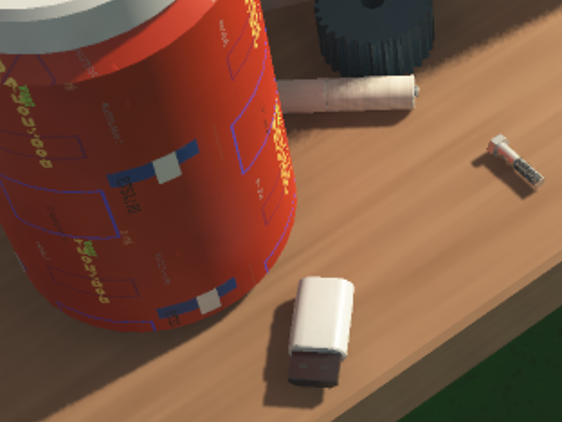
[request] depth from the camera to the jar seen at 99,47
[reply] 33.7 centimetres
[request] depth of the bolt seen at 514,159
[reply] 45.0 centimetres
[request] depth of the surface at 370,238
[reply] 44.6 centimetres
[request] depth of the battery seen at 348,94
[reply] 46.6 centimetres
